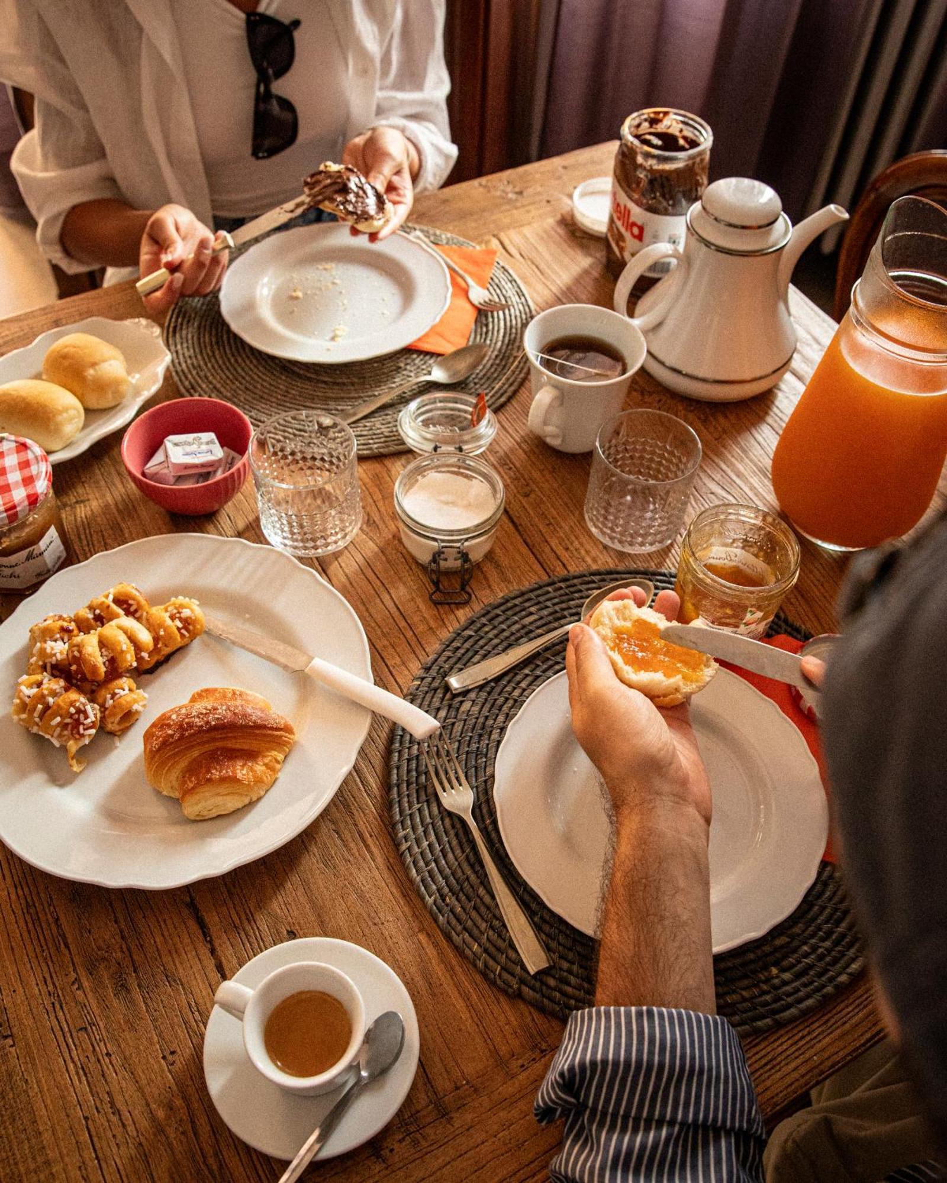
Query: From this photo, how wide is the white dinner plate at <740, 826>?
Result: about 9.4 inches
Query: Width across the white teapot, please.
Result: about 7.9 inches
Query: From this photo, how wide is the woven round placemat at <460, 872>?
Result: about 13.6 inches
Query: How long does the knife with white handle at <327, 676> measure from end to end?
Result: about 7.6 inches
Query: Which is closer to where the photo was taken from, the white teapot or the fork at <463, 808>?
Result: the fork
